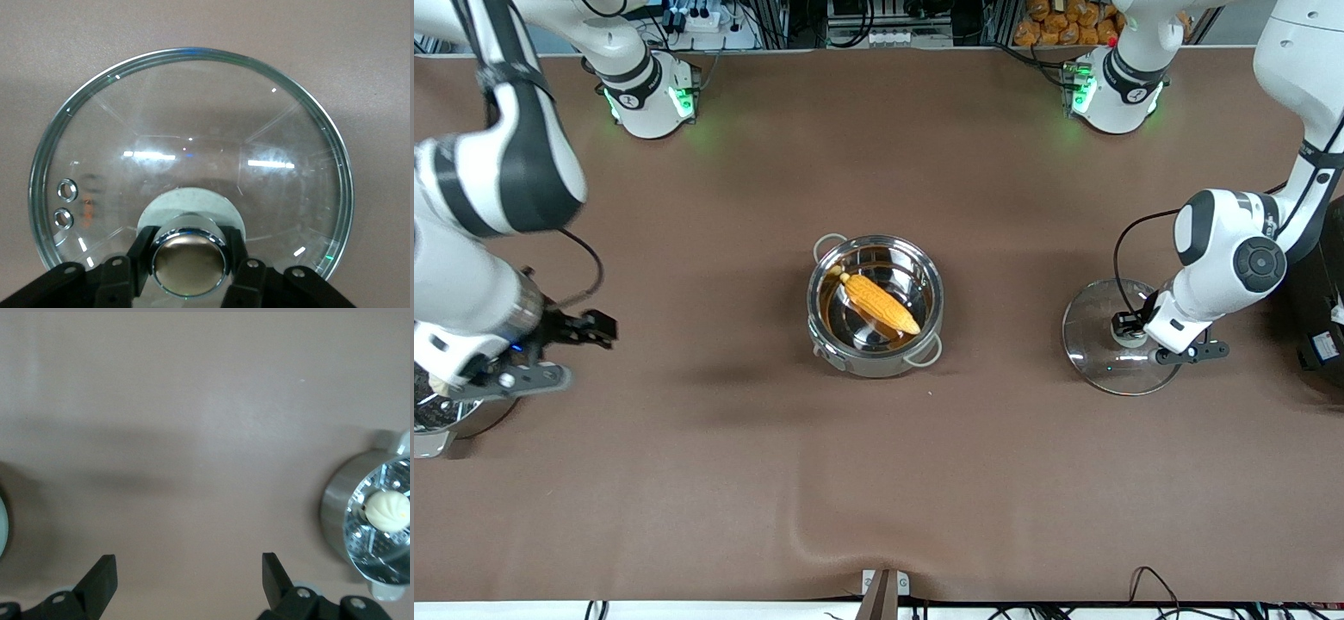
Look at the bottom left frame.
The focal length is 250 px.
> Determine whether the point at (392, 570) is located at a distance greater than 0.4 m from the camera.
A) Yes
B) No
A) Yes
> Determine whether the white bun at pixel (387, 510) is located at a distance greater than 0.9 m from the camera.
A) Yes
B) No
B) No
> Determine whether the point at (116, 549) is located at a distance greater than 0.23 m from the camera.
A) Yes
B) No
A) Yes
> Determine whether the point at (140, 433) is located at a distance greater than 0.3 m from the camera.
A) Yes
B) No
A) Yes
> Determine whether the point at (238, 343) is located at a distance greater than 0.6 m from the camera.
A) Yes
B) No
B) No
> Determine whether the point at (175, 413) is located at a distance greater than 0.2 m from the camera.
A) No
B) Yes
B) Yes
